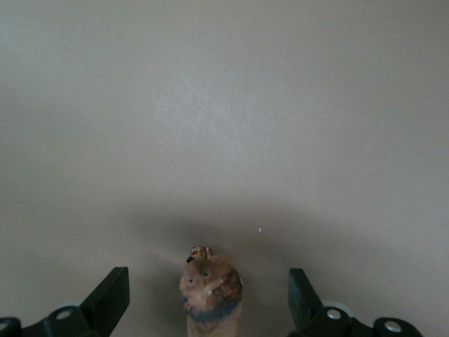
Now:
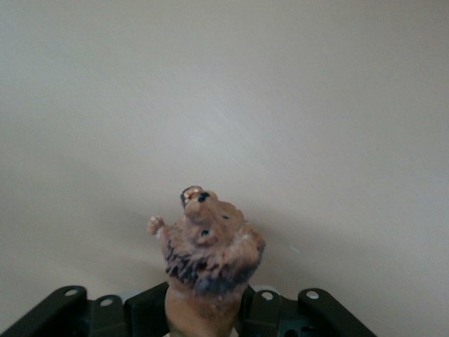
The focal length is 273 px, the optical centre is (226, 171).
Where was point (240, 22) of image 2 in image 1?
out of view
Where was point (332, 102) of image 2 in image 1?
[312, 79]
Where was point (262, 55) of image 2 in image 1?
[239, 28]
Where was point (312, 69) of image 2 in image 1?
[291, 44]
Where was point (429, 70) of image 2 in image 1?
[418, 46]
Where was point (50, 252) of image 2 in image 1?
[17, 227]
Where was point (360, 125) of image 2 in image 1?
[341, 104]
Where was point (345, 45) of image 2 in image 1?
[327, 18]
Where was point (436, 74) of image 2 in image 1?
[425, 51]
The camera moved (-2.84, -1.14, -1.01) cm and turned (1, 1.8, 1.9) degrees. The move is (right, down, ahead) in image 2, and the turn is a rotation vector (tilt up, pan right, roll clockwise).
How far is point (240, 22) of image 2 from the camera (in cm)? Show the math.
Match in image 1: out of view, so can't triangulate
Estimated depth ≈ 21.0 cm
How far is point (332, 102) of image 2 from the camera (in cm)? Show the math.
Match in image 1: (312, 79)
Lens distortion: small
With the camera's turn undone = (312, 79) rotated by (-1, -1.8, -1.9) degrees = (299, 82)
Parallax in x = 299 - 332 = -33 px
Pixels from centre = 299 - 226 = 73 px
Depth = (focal length × move right - pixels from centre × move ahead) / parallax = (273 × (-2.84) - 73 × (-1.01)) / (-33) = (-775.32 - (-73.73)) / (-33) = -701.59 / (-33) = 21.3 cm
